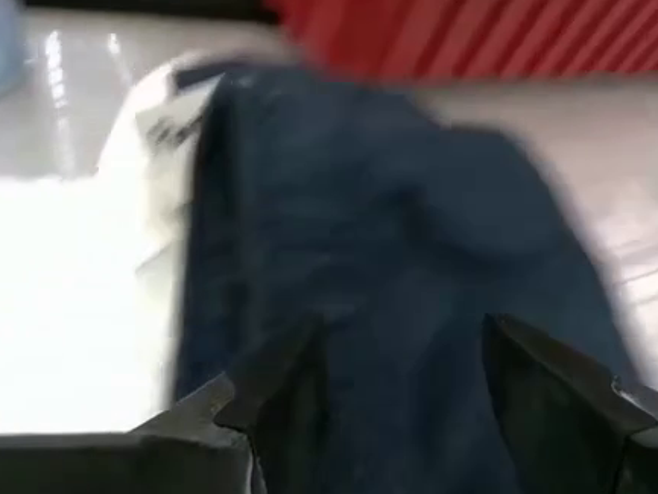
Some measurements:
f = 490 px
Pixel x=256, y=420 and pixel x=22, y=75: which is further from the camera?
pixel x=22, y=75
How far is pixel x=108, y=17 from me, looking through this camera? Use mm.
288
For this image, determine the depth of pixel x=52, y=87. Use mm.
246
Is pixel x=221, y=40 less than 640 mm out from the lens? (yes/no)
Yes.
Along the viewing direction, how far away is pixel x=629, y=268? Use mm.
302
